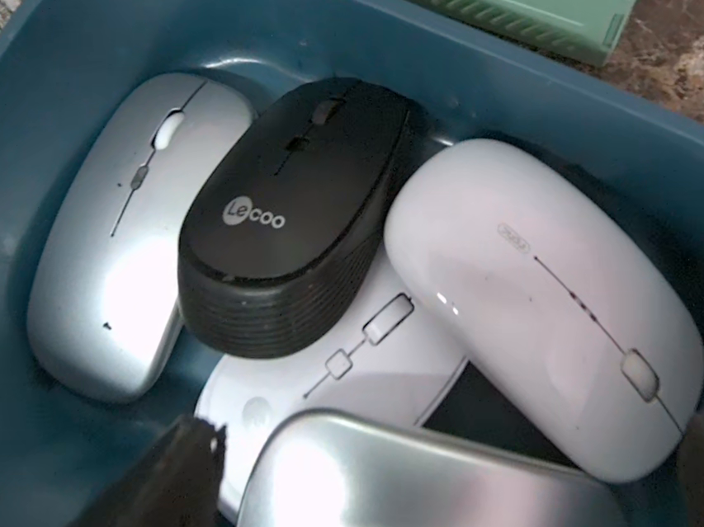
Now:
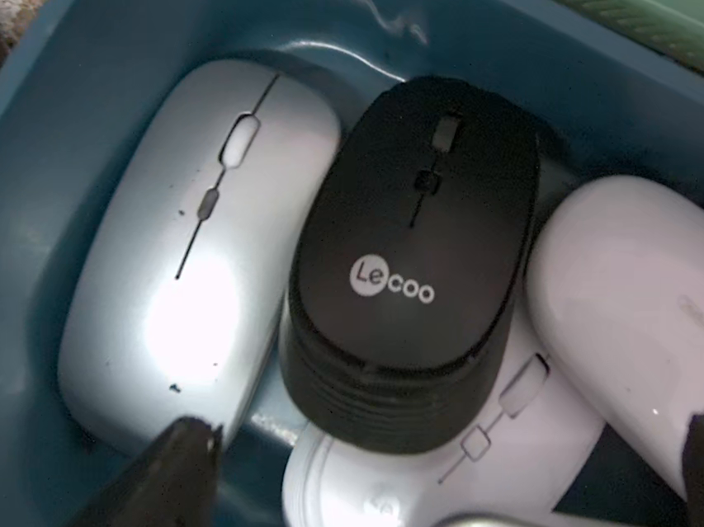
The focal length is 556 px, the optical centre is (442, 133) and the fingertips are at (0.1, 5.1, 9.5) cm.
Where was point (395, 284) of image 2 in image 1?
[255, 215]
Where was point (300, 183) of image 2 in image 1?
[213, 160]
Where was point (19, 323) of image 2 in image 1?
out of view
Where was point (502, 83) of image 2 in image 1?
[387, 77]
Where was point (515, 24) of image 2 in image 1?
[384, 24]
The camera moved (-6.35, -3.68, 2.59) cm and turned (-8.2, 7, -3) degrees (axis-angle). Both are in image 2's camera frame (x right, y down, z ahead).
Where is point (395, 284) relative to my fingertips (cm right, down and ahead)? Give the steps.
In image 1: (255, 215)
Lens distortion: small
With the camera's turn undone = (255, 215) rotated by (8.2, -7, 3) degrees = (176, 125)
Disparity in x = 176 - 395 = -219 px
Pixels from centre = 176 - 442 = -266 px
Depth = (focal length * move right - pixels from centre * move ahead) / disparity = (556 * (-6.35) - (-266) * 2.59) / (-219) = (-3530.6 - (-688.94)) / (-219) = -2841.66 / (-219) = 13.0 cm
Right of the camera: about -1.1 cm
Down from the camera: about 3.3 cm
Offset = (right, down, depth) - fingertips = (-1.1, 3.3, 13.0) - (0.1, 5.1, 9.5) = (-1.2, -1.8, 3.5) cm
Between the fingers? no
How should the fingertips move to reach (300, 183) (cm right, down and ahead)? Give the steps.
In image 1: (213, 160)
Lens distortion: small
With the camera's turn undone = (213, 160) rotated by (8.2, -7, 3) degrees = (128, 65)
Disparity in x = 128 - 300 = -172 px
Pixels from centre = 128 - 442 = -314 px
Depth = (focal length * move right - pixels from centre * move ahead) / disparity = (556 * (-6.35) - (-314) * 2.59) / (-172) = (-3530.6 - (-813.26)) / (-172) = -2717.34 / (-172) = 15.8 cm
Right of the camera = (x - centre x) * depth / focal length = (300 - 442) * 15.8 / 556 = -4.0 cm
Down from the camera = (y - centre y) * depth / focal length = (183 - 133) * 15.8 / 556 = 1.4 cm
Offset = (right, down, depth) - fingertips = (-4.0, 1.4, 15.8) - (0.1, 5.1, 9.5) = (-4.1, -3.7, 6.3) cm
Between the fingers? no
